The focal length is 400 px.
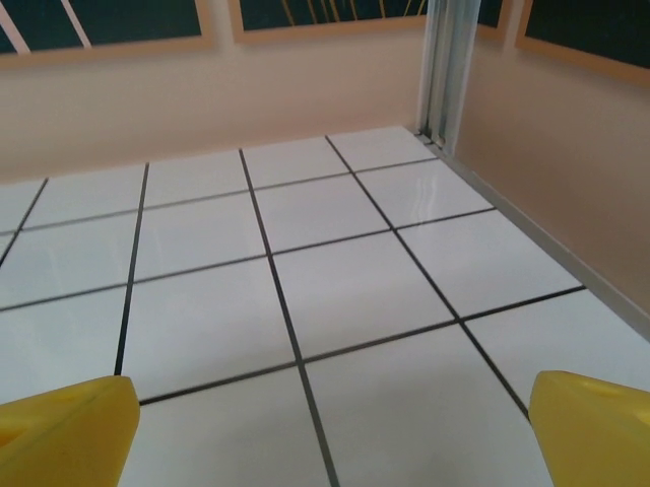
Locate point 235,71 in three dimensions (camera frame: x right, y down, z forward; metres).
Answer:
(-0.097, -0.191, 0.432)

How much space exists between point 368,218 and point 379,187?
2.09 inches

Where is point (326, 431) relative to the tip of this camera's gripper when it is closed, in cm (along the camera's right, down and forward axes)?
(-0.1, 5.5, 10.0)

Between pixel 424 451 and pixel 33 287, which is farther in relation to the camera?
pixel 33 287

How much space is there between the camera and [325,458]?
0.183 meters

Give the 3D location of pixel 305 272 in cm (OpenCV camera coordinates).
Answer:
(-1.4, 1.7, 28.4)

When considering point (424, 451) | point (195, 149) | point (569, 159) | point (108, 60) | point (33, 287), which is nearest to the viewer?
point (424, 451)

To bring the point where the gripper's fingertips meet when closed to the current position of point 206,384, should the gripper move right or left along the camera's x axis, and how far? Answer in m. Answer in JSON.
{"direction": "left", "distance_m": 0.066}

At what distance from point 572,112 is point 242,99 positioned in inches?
12.87

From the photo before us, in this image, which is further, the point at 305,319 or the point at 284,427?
the point at 305,319

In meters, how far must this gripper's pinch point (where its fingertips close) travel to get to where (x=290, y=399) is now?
0.124

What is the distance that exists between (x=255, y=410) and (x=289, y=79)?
1.215 feet

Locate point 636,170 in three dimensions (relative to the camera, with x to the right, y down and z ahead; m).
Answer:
(0.226, -0.056, 0.288)

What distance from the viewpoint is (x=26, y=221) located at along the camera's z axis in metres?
0.349

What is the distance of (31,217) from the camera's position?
35.3cm

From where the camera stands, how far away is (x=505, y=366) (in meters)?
0.217

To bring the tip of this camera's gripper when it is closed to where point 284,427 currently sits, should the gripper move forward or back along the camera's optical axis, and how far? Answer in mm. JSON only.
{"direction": "forward", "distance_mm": 102}

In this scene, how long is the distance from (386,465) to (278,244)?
17.8 cm

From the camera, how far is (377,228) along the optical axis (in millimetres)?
322

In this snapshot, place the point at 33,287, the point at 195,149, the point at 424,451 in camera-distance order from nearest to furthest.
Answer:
1. the point at 424,451
2. the point at 33,287
3. the point at 195,149

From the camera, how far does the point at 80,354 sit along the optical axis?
0.234 meters

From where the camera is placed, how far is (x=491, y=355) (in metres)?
0.223

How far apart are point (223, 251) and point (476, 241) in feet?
0.632

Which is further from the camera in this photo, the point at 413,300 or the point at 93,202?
the point at 93,202

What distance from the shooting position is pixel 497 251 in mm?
295

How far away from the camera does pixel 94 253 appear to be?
0.311 m

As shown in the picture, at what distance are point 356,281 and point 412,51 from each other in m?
0.334
